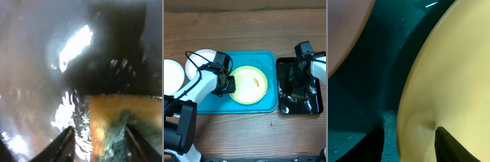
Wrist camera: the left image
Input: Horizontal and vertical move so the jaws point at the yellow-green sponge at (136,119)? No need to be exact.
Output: right by 20 mm, then up by 20 mm
